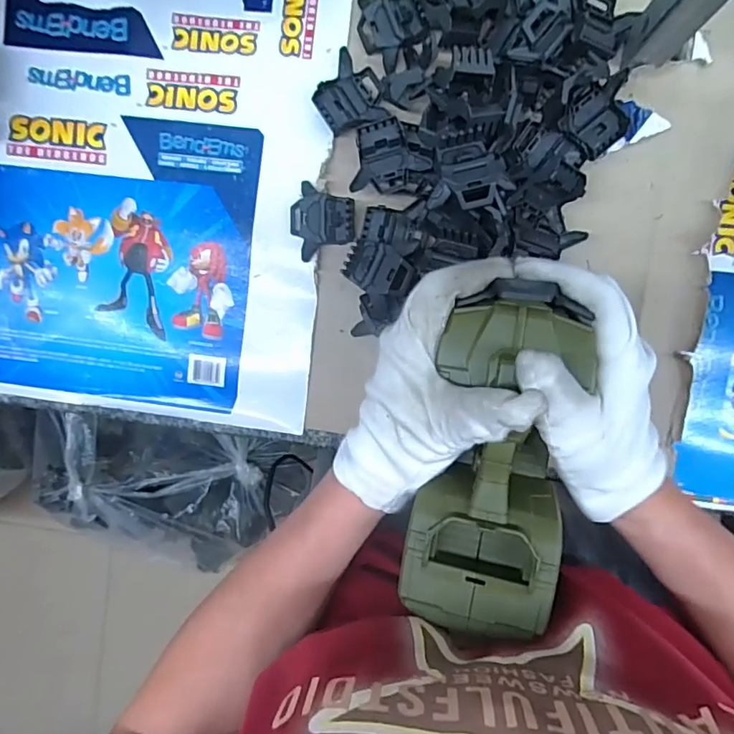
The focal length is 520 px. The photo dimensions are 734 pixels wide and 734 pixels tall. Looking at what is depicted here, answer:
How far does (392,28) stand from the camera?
1.424 feet

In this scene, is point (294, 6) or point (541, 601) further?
point (294, 6)

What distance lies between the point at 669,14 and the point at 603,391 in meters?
0.292

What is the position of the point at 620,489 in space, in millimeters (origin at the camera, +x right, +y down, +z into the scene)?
(137, 66, 281)

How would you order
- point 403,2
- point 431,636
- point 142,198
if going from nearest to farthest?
point 431,636 → point 403,2 → point 142,198

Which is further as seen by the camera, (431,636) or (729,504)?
(729,504)

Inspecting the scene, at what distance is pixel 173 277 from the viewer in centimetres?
48.4

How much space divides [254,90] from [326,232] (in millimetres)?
147

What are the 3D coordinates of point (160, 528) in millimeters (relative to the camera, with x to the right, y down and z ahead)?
(-410, 322, 1037)

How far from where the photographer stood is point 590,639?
0.256 meters

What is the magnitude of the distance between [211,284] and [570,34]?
365mm

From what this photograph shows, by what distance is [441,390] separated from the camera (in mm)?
263

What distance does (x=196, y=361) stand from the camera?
1.590ft

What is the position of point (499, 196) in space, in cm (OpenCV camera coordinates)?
(10.2, -13.0, 39.9)

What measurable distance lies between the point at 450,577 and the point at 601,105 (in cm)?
37.8

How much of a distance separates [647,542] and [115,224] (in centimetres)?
49.2

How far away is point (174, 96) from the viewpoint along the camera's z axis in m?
0.471

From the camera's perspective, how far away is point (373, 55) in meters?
0.449

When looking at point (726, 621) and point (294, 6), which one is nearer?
point (726, 621)

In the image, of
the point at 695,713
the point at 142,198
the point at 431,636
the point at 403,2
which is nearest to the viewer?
the point at 695,713

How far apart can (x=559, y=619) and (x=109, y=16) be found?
593 mm

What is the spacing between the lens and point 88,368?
495 mm

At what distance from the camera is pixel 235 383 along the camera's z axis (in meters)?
0.486
